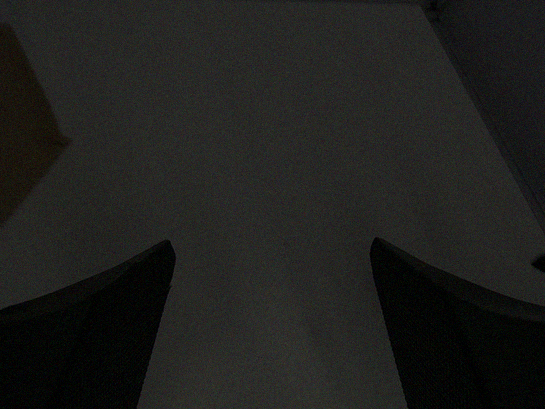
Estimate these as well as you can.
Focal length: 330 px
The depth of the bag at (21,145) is 0.311 m.
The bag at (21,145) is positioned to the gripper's left.
